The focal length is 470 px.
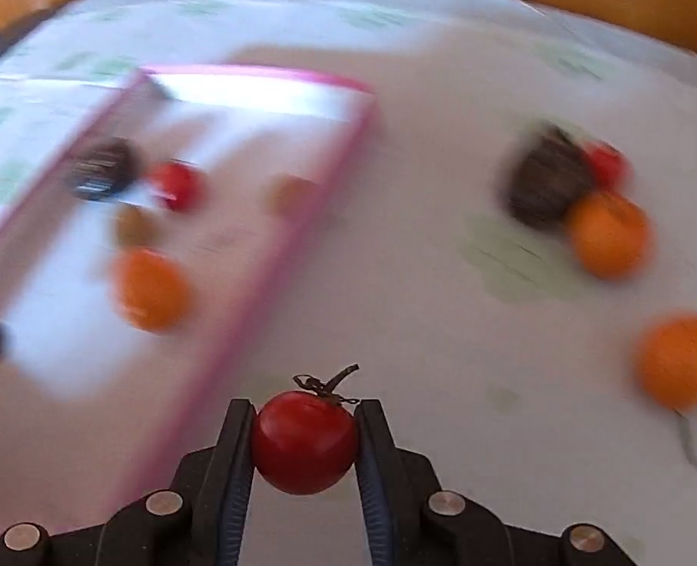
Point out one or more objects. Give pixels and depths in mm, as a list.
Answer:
- dry stem (685, 438): 158 mm
- cloth-covered counter (559, 468): 163 mm

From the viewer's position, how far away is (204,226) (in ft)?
0.81

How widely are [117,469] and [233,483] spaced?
12.8cm

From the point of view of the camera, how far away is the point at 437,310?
209 mm

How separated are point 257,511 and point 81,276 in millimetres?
168

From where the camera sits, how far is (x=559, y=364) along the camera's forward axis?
0.19 m

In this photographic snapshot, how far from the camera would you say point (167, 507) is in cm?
7.2

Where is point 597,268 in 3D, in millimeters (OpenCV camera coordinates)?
(117, -7, 199)

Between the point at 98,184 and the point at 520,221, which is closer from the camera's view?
the point at 520,221

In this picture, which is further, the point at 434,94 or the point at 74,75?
the point at 74,75

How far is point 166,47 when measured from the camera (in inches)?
15.50

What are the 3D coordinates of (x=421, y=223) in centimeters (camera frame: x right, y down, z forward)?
(3.7, -3.0, 23.6)

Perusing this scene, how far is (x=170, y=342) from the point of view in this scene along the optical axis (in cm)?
21.0

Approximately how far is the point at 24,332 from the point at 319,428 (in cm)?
21.6

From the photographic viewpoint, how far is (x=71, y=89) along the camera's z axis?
0.40 meters

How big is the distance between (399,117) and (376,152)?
3.6cm

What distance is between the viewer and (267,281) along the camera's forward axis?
20.3 centimetres

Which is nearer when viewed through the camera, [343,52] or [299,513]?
[299,513]
